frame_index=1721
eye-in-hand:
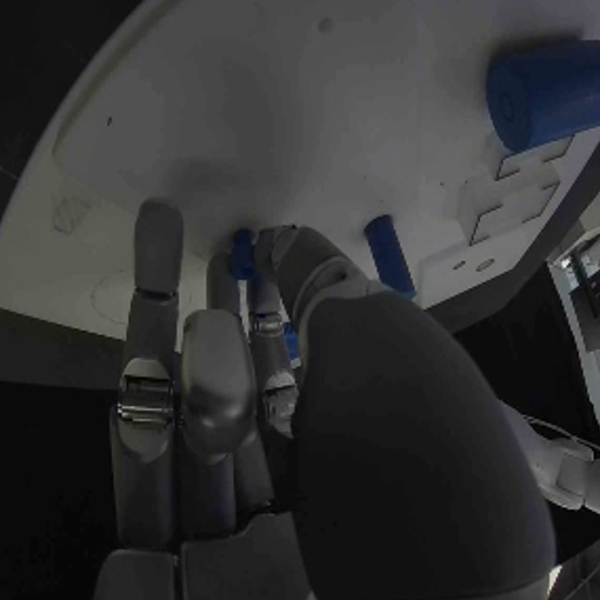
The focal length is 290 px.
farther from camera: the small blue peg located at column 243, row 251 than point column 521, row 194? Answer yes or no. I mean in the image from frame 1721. No
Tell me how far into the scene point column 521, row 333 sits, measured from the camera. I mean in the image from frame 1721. ~44.3 inches
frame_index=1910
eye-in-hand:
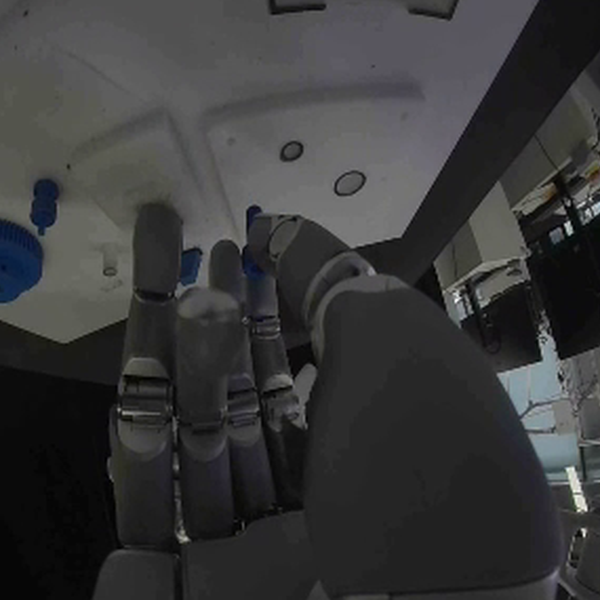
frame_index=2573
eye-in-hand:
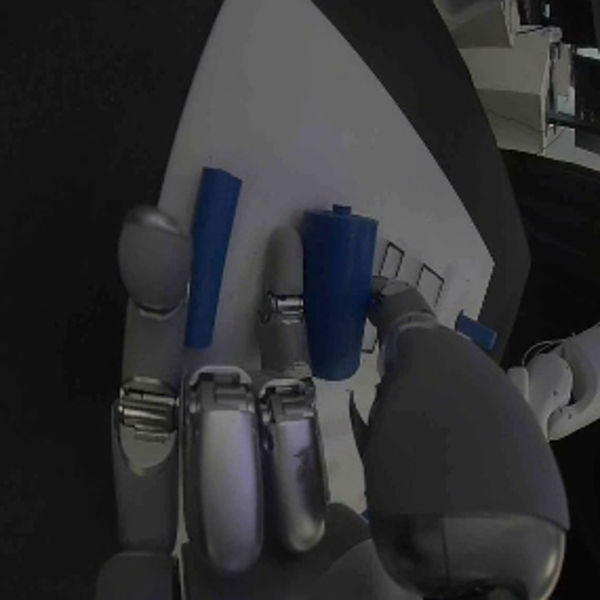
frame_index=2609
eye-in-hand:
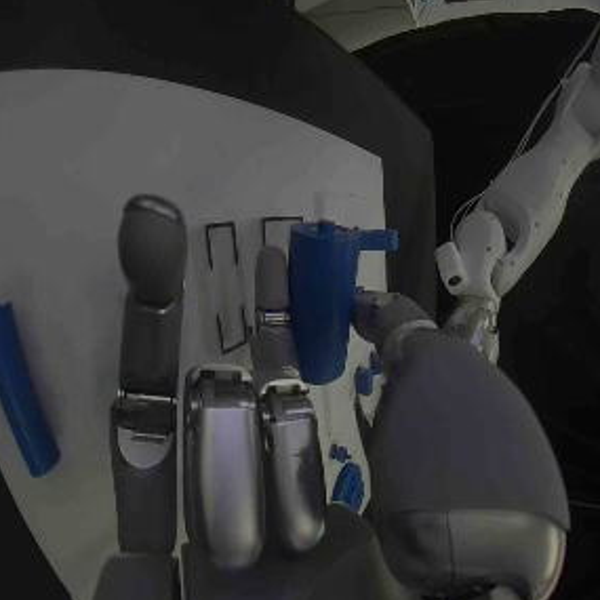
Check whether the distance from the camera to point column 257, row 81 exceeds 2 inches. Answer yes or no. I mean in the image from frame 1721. Yes
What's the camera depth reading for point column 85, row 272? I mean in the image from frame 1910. ~7.0 inches
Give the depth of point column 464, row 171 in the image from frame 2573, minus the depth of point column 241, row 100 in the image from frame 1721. 5.7 inches
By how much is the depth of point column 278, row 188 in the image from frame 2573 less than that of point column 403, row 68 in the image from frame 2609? 41.3 inches
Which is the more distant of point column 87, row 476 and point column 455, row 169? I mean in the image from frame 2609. Point column 455, row 169
